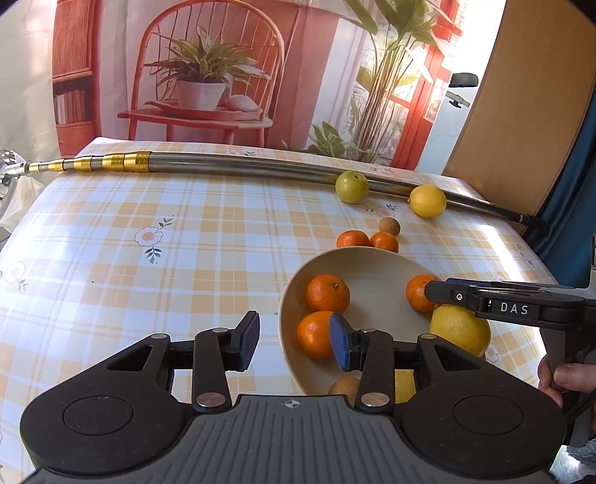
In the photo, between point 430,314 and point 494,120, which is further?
point 494,120

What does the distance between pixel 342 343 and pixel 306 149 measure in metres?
0.789

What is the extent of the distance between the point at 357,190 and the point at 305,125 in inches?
19.08

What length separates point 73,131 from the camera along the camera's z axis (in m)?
0.619

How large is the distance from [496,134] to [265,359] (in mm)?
785

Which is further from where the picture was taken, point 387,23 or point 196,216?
point 387,23

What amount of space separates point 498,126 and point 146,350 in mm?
847

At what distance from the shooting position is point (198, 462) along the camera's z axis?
1.54 inches

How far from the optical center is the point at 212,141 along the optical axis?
2.465 ft

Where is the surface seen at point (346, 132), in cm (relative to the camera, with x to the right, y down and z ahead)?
(16.2, -35.9, 77.6)

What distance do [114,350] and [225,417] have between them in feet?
0.568

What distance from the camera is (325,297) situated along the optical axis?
0.214m

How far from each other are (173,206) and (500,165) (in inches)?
31.17

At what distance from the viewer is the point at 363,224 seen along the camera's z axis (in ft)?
1.193

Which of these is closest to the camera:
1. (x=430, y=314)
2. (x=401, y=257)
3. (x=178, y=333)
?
(x=178, y=333)

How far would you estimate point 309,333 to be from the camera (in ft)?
0.618

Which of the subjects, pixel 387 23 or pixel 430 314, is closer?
pixel 430 314

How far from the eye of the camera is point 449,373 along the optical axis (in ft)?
0.215

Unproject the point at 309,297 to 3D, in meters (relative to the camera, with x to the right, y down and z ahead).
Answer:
(0.013, 0.036, 0.219)

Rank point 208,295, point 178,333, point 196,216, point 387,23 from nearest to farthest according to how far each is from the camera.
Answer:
point 178,333, point 208,295, point 196,216, point 387,23

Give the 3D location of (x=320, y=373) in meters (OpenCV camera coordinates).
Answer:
(0.021, 0.091, 0.194)

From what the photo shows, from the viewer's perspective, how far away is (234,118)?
0.714 m

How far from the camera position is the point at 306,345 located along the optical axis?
18.8 centimetres
